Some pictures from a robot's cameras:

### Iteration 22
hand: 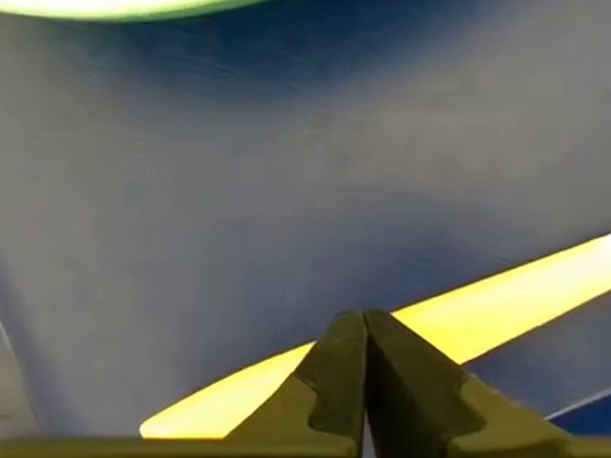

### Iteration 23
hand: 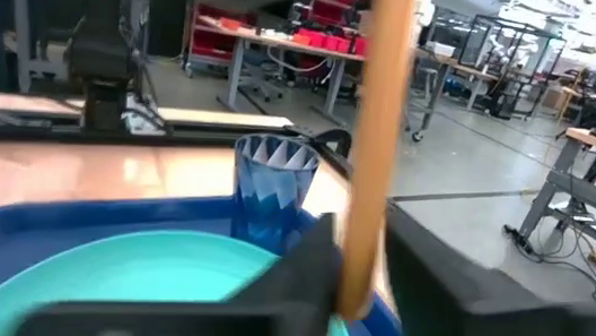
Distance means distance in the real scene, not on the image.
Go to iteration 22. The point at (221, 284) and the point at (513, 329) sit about 67 millimetres from each other.
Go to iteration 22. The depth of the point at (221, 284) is 126 millimetres.
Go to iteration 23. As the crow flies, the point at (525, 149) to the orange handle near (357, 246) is 5357 millimetres.
